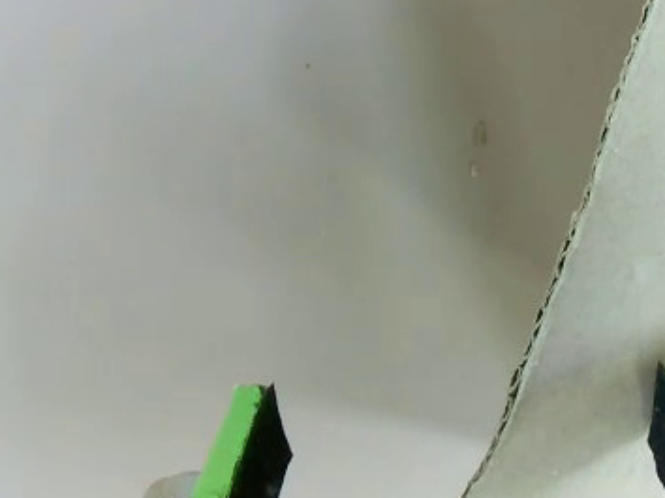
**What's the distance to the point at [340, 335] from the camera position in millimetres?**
Somewhere near 293 mm.

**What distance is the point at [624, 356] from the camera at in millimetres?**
Around 127 mm.

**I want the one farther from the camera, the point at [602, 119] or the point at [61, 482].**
The point at [61, 482] is the more distant one.

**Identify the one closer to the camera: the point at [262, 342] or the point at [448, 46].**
Should be the point at [448, 46].

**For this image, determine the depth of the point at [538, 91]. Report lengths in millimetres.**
Maybe 252 mm.

